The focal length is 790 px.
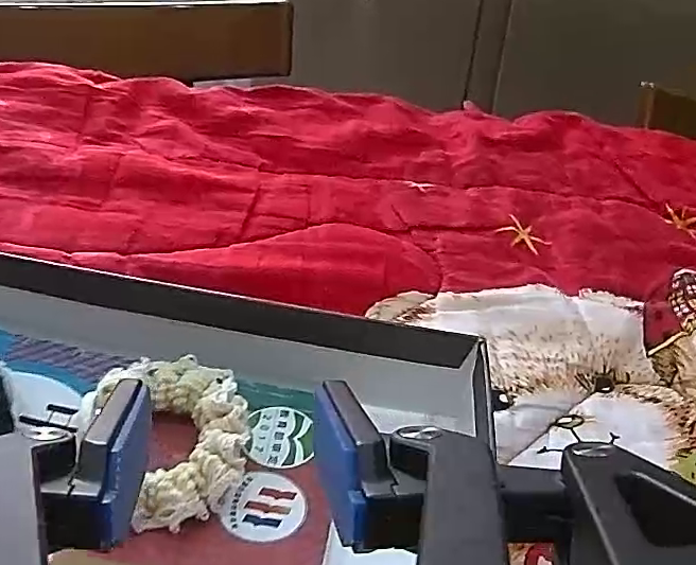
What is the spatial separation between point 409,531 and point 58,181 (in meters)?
0.374

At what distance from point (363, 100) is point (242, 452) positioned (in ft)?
1.143

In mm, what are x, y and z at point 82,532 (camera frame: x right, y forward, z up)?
(-31, 89, -31)

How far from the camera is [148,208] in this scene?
410 millimetres

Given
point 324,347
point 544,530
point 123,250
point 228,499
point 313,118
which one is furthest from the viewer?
point 313,118

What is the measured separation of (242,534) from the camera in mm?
249

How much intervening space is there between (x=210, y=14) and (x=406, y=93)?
72.7cm

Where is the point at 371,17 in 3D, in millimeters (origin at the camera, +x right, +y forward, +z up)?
(48, 1319, 456)

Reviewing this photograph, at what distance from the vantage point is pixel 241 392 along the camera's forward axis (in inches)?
11.77

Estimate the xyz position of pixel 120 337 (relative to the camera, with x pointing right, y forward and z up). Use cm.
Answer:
(-8.9, 30.4, -2.3)

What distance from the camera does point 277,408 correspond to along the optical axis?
0.295 meters

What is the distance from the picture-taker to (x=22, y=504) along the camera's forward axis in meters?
0.075

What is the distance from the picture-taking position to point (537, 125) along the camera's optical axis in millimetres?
549

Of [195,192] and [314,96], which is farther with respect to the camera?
[314,96]

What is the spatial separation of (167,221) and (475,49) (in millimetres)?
1060

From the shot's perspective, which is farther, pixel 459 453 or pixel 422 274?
pixel 422 274

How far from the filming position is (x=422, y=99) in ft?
4.568

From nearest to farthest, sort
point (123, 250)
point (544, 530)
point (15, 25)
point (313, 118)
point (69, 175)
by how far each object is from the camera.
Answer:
point (544, 530)
point (123, 250)
point (69, 175)
point (313, 118)
point (15, 25)

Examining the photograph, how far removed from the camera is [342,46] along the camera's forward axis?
4.422 feet

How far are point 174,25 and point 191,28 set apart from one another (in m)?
0.017

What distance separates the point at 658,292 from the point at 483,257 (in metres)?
0.098

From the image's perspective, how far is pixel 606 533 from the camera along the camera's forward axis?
7.5cm

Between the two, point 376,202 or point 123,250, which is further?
point 376,202
